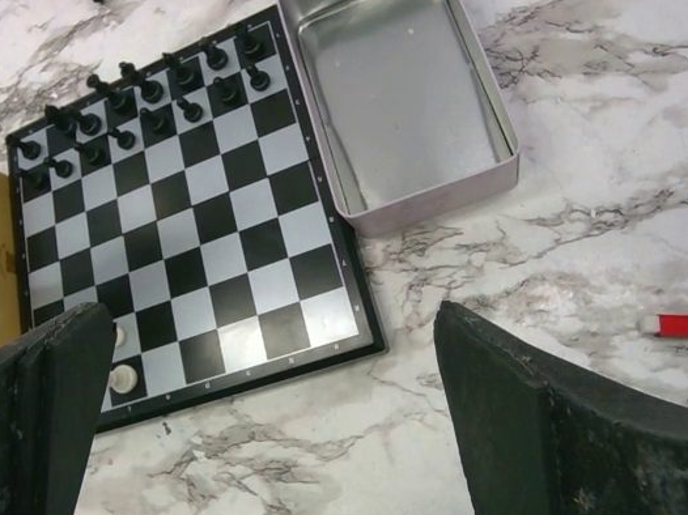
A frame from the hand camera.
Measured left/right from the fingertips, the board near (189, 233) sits seventy millimetres left.
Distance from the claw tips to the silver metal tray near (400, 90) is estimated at three hundred millimetres.
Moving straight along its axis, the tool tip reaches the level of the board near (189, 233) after one hundred ninety-six millimetres.
